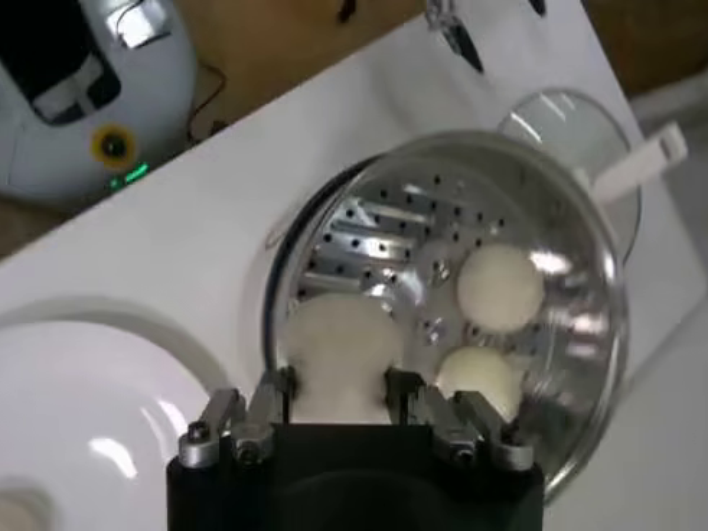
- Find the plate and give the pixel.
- (x=9, y=417)
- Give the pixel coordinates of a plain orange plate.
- I'd need a view that shows the plain orange plate, and this one doesn't.
